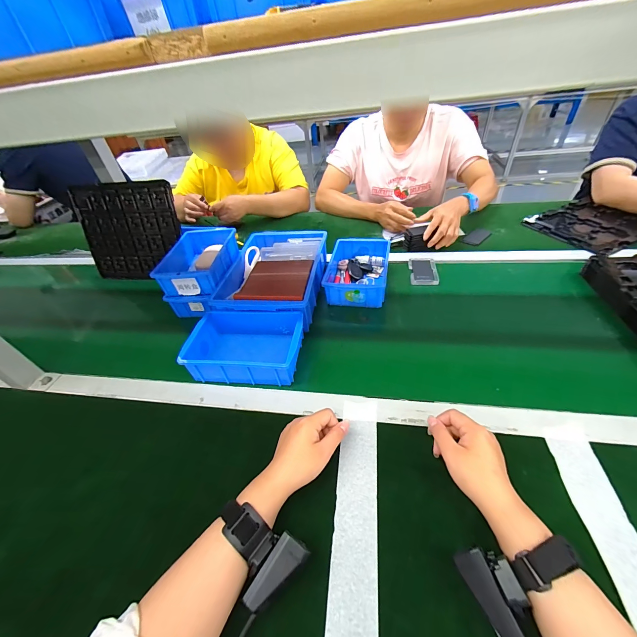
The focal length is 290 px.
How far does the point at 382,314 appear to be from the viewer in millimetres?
614

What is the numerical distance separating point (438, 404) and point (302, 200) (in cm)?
86.3

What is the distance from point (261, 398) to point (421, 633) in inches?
13.03

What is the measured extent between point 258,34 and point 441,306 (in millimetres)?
557

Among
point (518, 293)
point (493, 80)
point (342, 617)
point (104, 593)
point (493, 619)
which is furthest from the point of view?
point (493, 80)

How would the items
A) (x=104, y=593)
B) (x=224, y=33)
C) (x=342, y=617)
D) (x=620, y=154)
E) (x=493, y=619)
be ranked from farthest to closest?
(x=620, y=154)
(x=104, y=593)
(x=342, y=617)
(x=493, y=619)
(x=224, y=33)

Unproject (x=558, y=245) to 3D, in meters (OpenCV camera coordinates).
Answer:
(0.601, -0.184, 0.720)

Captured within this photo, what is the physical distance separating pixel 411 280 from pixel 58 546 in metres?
0.72

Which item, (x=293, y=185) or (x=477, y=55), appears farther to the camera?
(x=477, y=55)

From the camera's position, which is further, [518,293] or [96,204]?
[96,204]

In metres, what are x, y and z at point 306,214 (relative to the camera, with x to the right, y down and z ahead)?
(-0.043, -0.371, 1.030)

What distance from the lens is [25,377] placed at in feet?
1.79

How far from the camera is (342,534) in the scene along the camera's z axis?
1.101ft

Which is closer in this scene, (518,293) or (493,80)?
(518,293)

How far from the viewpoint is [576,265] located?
651mm

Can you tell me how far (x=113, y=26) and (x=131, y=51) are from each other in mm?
256

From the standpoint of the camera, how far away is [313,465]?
355 mm

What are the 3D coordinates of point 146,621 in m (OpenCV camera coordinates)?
(-0.151, 0.267, 0.253)

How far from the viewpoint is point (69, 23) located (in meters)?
0.32

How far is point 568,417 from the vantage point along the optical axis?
402 mm

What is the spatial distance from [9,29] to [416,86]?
66.74 inches

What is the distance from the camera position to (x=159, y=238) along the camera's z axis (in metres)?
0.76

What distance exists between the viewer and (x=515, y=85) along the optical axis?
1.16m
